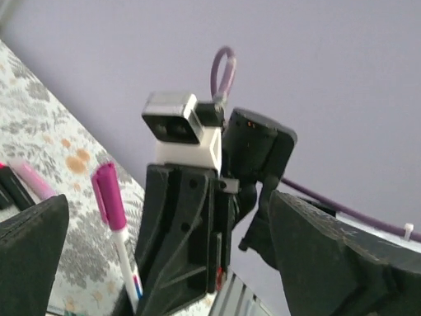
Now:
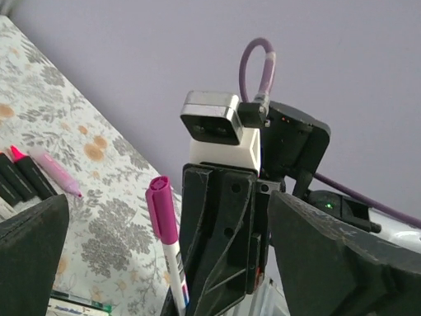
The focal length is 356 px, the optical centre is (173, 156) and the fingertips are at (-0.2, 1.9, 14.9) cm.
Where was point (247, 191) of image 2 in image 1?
[204, 187]
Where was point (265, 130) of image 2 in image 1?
[231, 134]
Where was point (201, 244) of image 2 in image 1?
[159, 239]
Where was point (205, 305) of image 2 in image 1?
[161, 300]
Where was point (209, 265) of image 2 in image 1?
[164, 258]
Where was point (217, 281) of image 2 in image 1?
[174, 277]
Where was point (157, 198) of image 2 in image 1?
[103, 183]
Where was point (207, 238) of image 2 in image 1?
[165, 233]
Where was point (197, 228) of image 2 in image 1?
[156, 223]
